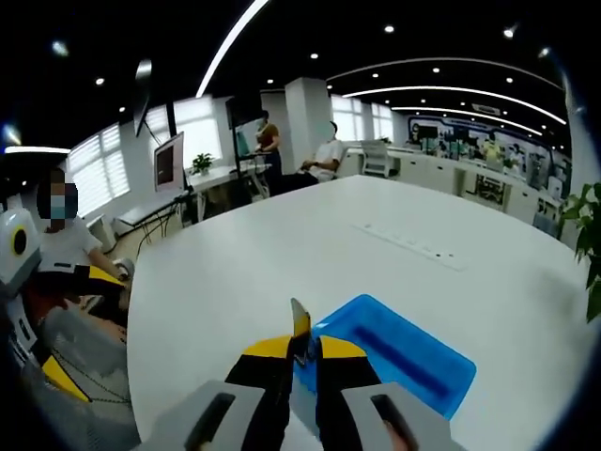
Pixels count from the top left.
foreground pick, the point at x=261, y=207 vs the point at x=279, y=262: The point at x=279, y=262.
foreground pick, the point at x=328, y=100 vs the point at x=186, y=245: The point at x=186, y=245.
foreground pick, the point at x=292, y=131 vs the point at x=263, y=160: The point at x=263, y=160.
the point at x=370, y=116 depth value: 4.5 meters.
distance the point at x=279, y=262 to the point at x=186, y=245: 0.3 meters.
